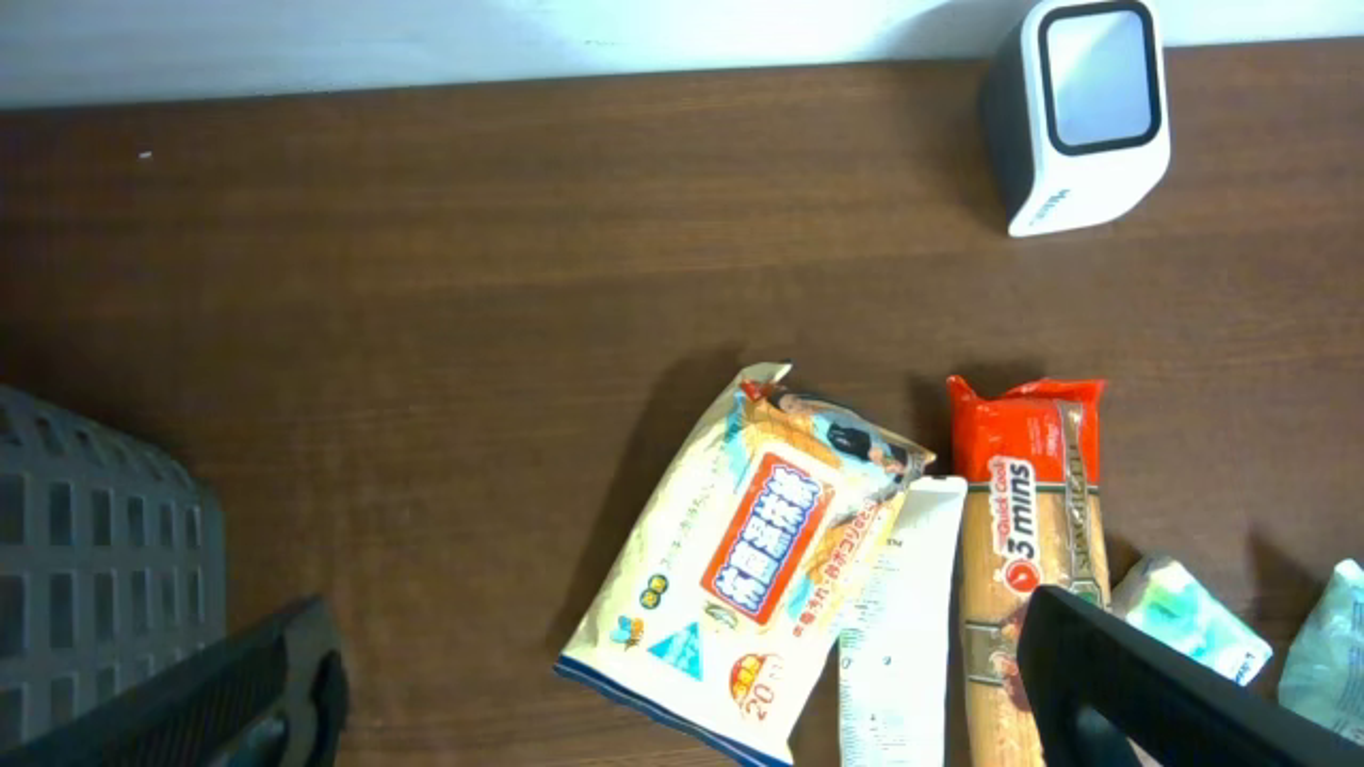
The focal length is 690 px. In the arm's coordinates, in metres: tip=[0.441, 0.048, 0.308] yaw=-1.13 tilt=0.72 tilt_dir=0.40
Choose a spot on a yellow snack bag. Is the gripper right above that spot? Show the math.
Yellow snack bag: at (708, 629)
Where the gripper would land: (659, 587)
Gap right in the image ≈ 0.026 m
Gap up in the image ≈ -0.021 m
Image right, in the arm's axes = (cos(yaw), sin(yaw)) = (cos(-1.13), sin(-1.13)) = (0.427, -0.904)
Image up, in the arm's axes = (-sin(yaw), cos(yaw)) = (0.904, 0.427)
Move = gap right × image right + gap up × image up = 0.026 × (0.427, -0.904) + (-0.021) × (0.904, 0.427) = (-0.008, -0.032) m
Target = tip + move = (0.441, 0.048) + (-0.008, -0.032) = (0.433, 0.016) m
Distance to move = √((-0.008)² + (-0.032)²) = 0.033 m
Lined up (within 0.02 m)? 0.033 ≥ 0.02, so no
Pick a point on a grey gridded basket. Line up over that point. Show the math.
Grey gridded basket: at (111, 520)
Where the gripper would land: (659, 587)
Gap right in the image ≈ -0.241 m
Gap up in the image ≈ 0.026 m
Image right, in the arm's axes = (cos(yaw), sin(yaw)) = (cos(-1.13), sin(-1.13)) = (0.427, -0.904)
Image up, in the arm's axes = (-sin(yaw), cos(yaw)) = (0.904, 0.427)
Move = gap right × image right + gap up × image up = -0.241 × (0.427, -0.904) + 0.026 × (0.904, 0.427) = (-0.079, 0.229) m
Target = tip + move = (0.441, 0.048) + (-0.079, 0.229) = (0.362, 0.277) m
Distance to move = √((-0.079)² + 0.229²) = 0.242 m
Lined up before moving (within 0.02 m)? 0.242 ≥ 0.02, so no
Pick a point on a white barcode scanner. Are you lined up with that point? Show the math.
White barcode scanner: at (1073, 92)
Where the gripper would land: (659, 587)
Gap right in the image ≈ 0.239 m
Gap up in the image ≈ 0.286 m
Image right, in the arm's axes = (cos(yaw), sin(yaw)) = (cos(-1.13), sin(-1.13)) = (0.427, -0.904)
Image up, in the arm's axes = (-sin(yaw), cos(yaw)) = (0.904, 0.427)
Move = gap right × image right + gap up × image up = 0.239 × (0.427, -0.904) + 0.286 × (0.904, 0.427) = (0.361, -0.094) m
Target = tip + move = (0.441, 0.048) + (0.361, -0.094) = (0.802, -0.046) m
Distance to move = √(0.361² + (-0.094)²) = 0.373 m
Lined up (within 0.02 m)? 0.373 ≥ 0.02, so no
